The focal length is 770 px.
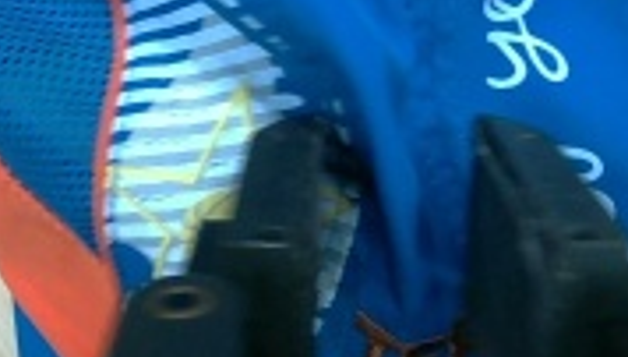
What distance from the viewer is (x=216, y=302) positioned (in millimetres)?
68

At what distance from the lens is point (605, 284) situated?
0.07 meters

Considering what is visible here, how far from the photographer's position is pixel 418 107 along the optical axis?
0.09 metres

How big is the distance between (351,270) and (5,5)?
0.195ft

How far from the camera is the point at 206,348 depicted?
63 mm

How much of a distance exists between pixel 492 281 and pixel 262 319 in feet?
0.09

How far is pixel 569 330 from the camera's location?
71 millimetres

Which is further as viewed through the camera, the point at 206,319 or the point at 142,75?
the point at 142,75

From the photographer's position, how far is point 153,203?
10.1 centimetres

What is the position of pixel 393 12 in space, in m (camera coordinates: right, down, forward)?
(0.009, -0.020, 0.090)

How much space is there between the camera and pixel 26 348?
0.15m

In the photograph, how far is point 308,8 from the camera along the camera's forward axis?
0.08m

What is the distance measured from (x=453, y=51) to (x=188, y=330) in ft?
0.17

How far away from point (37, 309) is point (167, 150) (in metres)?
0.05

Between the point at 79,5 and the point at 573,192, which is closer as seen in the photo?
the point at 573,192

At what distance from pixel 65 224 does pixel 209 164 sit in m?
0.03

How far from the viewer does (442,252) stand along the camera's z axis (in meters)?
0.10

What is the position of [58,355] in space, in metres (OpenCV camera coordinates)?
(-0.047, 0.032, 0.145)

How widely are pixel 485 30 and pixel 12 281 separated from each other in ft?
0.30

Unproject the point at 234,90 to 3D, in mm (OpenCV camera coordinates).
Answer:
(-10, -11, 96)

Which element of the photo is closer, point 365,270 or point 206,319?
point 206,319
